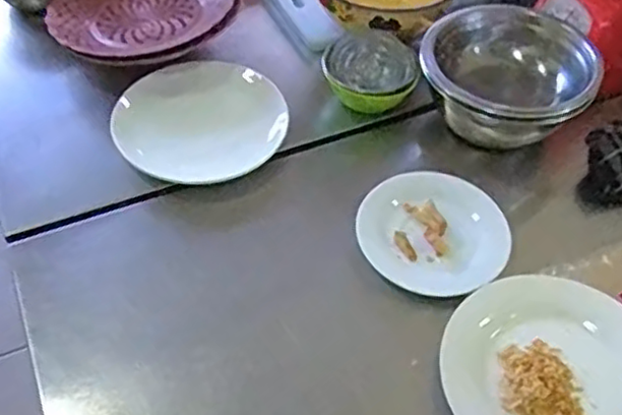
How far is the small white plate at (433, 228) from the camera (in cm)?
68.9
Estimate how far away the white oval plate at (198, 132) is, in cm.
77.1
